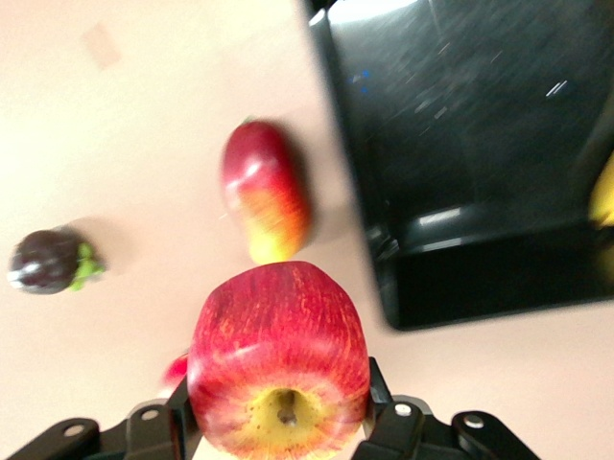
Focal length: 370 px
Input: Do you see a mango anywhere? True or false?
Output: true
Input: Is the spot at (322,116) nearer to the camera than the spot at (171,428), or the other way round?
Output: The spot at (171,428) is closest.
